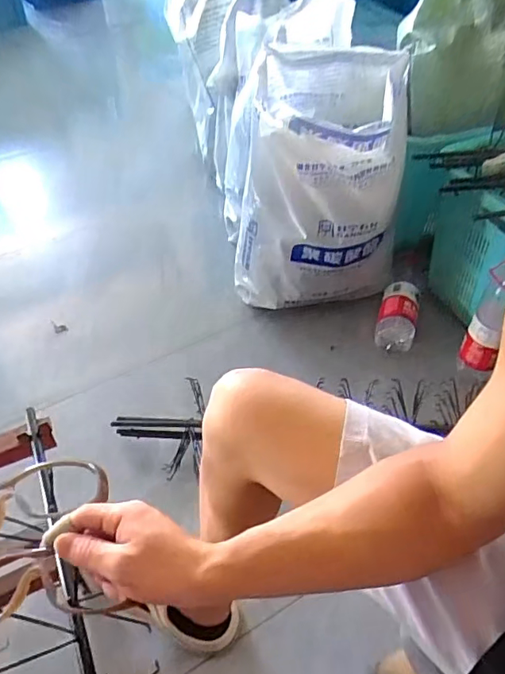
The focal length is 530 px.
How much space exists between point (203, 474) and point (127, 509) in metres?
0.195

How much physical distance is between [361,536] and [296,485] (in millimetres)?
123

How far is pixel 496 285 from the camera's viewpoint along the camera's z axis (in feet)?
3.297

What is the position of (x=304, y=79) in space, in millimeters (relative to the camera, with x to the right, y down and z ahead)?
(117, -579, 1189)

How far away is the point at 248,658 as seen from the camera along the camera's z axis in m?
0.781

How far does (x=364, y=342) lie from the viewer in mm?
1257

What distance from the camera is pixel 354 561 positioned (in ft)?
1.325

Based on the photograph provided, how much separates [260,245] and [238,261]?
0.138m

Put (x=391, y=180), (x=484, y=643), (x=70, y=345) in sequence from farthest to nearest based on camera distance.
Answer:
(x=70, y=345) > (x=391, y=180) > (x=484, y=643)

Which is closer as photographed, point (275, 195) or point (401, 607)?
point (401, 607)

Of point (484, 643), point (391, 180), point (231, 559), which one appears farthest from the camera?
point (391, 180)

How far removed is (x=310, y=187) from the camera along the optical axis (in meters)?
1.024

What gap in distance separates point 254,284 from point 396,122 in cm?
46.6

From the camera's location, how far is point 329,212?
1036 millimetres

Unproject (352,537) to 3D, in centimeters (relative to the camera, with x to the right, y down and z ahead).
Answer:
(7.7, 15.3, 40.5)

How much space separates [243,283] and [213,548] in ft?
3.038

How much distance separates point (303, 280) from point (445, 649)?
0.828 meters

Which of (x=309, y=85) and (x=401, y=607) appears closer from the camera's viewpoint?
(x=401, y=607)

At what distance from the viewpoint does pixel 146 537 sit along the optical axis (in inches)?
15.44

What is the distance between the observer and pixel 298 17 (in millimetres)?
1243

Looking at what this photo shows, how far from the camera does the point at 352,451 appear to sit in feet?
1.605

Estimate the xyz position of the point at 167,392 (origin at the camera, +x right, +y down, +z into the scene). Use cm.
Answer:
(-17.9, 11.6, 111.3)

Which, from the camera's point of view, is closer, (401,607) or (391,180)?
(401,607)
